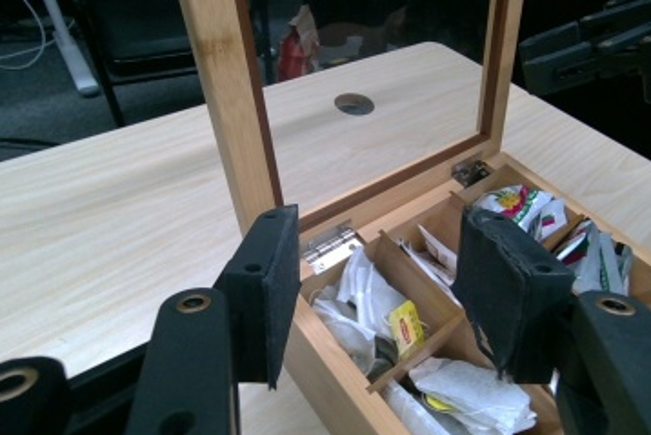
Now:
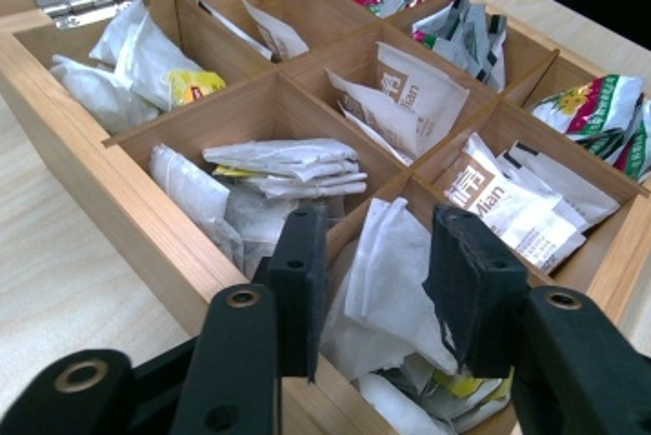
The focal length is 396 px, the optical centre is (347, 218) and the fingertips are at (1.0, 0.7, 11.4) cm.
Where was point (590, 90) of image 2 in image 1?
out of view
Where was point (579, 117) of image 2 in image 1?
out of view
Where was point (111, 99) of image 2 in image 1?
[359, 342]
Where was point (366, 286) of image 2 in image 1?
out of view
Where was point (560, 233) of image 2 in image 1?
out of view
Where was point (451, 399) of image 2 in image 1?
out of view
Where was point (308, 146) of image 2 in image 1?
[505, 406]
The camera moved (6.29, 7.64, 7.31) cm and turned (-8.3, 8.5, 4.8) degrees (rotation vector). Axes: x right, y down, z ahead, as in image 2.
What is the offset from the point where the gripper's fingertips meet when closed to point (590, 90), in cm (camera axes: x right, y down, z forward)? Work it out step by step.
In image 1: out of view, so can't triangulate
Depth ≈ 19.6 cm
Right of the camera = (x - centre x) × depth / focal length = (590 - 347) × 19.6 / 396 = 12.0 cm
Down from the camera = (y - centre y) × depth / focal length = (90 - 218) × 19.6 / 396 = -6.3 cm
From the fingertips = (right, down, depth) - fingertips = (12.0, -6.3, 19.6) - (1.0, 0.7, 11.4) = (11.0, -7.0, 8.2) cm
Between the fingers? no
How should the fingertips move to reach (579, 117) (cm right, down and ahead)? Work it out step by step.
In image 1: out of view, so can't triangulate
Depth ≈ 19.0 cm
Right of the camera = (x - centre x) × depth / focal length = (579 - 347) × 19.0 / 396 = 11.1 cm
Down from the camera = (y - centre y) × depth / focal length = (117 - 218) × 19.0 / 396 = -4.8 cm
From the fingertips = (right, down, depth) - fingertips = (11.1, -4.8, 19.0) - (1.0, 0.7, 11.4) = (10.1, -5.5, 7.6) cm
Between the fingers? no
